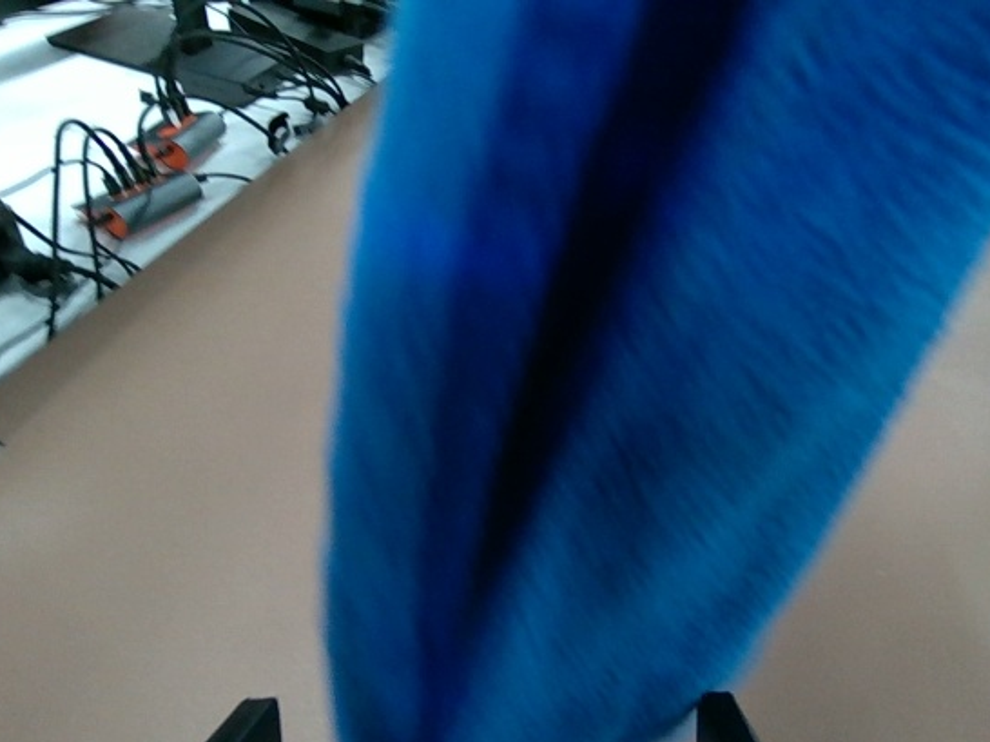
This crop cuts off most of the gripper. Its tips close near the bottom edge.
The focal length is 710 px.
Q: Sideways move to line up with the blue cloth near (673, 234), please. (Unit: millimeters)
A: 29 mm to the right
